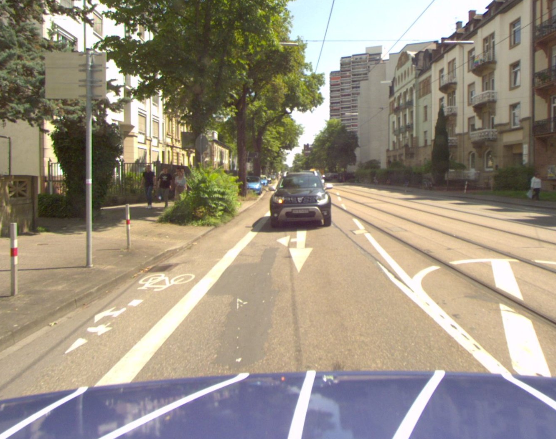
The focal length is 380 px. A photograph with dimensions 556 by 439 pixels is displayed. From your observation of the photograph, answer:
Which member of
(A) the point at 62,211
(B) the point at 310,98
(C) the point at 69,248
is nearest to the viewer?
(C) the point at 69,248

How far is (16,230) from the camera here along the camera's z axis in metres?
9.78

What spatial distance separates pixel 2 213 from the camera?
9303 mm

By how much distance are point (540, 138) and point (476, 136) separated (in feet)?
30.0

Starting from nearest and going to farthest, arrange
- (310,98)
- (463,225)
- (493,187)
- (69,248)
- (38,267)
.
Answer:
(38,267) → (69,248) → (463,225) → (493,187) → (310,98)

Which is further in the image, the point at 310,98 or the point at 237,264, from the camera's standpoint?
the point at 310,98

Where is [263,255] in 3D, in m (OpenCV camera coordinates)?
(-0.25, 0.72, 8.19)

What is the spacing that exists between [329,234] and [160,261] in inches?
178

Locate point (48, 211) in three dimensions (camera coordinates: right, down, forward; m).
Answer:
(-7.46, -0.32, 13.34)

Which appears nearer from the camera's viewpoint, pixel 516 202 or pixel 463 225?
pixel 463 225

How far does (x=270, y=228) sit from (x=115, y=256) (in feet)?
16.7

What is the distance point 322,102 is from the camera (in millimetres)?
36801

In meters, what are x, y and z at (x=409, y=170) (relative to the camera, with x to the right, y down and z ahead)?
(17.12, -6.37, 47.20)

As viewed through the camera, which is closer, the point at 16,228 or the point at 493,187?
the point at 16,228

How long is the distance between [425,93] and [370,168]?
1349cm

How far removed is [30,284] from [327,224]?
7685mm

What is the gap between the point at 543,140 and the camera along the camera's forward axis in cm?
2580

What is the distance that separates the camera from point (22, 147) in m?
21.3

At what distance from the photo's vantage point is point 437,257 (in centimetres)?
712

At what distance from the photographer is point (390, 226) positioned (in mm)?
11127

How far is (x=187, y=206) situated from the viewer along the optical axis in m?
12.4

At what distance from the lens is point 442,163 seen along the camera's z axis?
3280 cm

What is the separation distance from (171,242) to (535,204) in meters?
18.3
